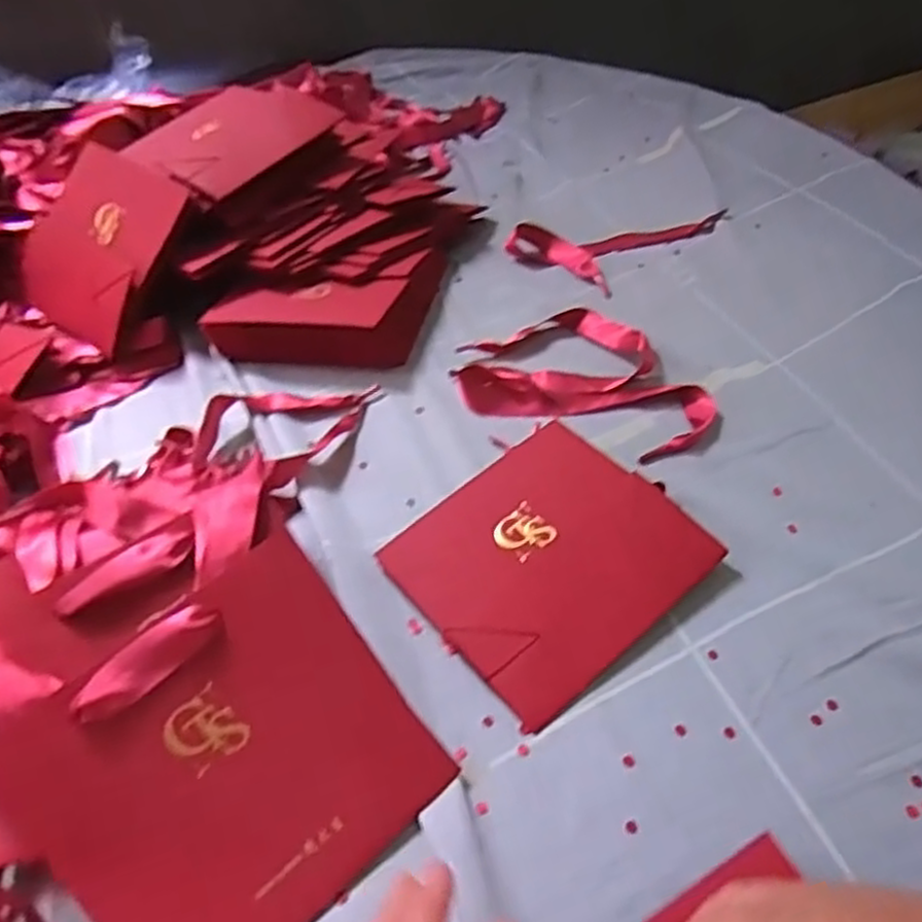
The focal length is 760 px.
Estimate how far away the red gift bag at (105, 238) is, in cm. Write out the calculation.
Edge pixels: (142, 164), (61, 330)
Physical size: about 14.0 cm
Size in pixels = sqrt((142 - 61)^2 + (330 - 164)^2) = 185 px
Distance from the camera = focal length * physical size / size in pixels = 760 * 14.0 / 185 = 57.5 cm
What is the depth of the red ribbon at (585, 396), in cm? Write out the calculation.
Edge pixels: (461, 346), (714, 424)
Physical size: about 18.1 cm
Size in pixels = sqrt((714 - 461)^2 + (424 - 346)^2) = 265 px
Distance from the camera = focal length * physical size / size in pixels = 760 * 18.1 / 265 = 51.9 cm
